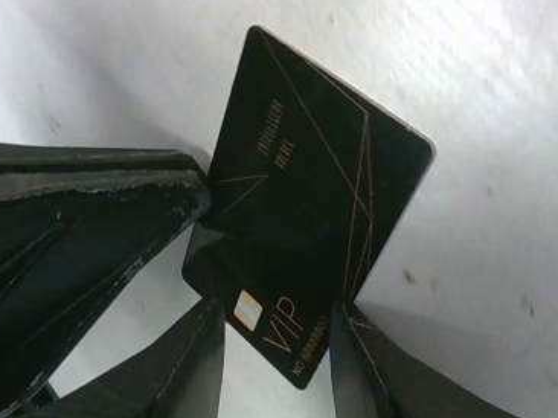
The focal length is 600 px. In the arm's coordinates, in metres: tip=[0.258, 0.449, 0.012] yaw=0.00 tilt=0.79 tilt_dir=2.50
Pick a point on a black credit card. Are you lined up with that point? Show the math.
Black credit card: pixel (314, 174)
Where the gripper would land if it went straight down: (302, 297)
Error right in the image ≈ 0.004 m
Error up in the image ≈ 0.035 m
Image right, in the arm's axes = (cos(yaw), sin(yaw)) = (cos(0.00), sin(0.00)) = (1.000, 0.000)
Image up, in the arm's axes = (-sin(yaw), cos(yaw)) = (0.000, 1.000)
Move = error right * image right + error up * image up = 0.004 * (1.000, 0.000) + 0.035 * (0.000, 1.000) = (0.004, 0.035) m
Goal = tip + move = (0.258, 0.449) + (0.004, 0.035) = (0.262, 0.484) m
Distance to move = sqrt(0.004^2 + 0.035^2) = 0.035 m
Lined up (within 0.02 m)? 0.035 >= 0.02, so no
